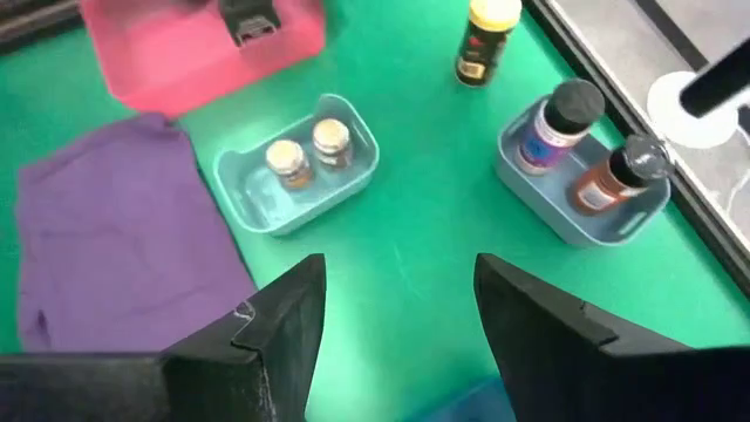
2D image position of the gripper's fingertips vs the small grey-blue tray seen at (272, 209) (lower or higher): lower
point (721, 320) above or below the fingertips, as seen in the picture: below
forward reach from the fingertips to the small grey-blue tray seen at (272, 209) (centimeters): 30.2
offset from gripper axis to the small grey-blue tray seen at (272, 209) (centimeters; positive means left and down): (12.4, 9.4)
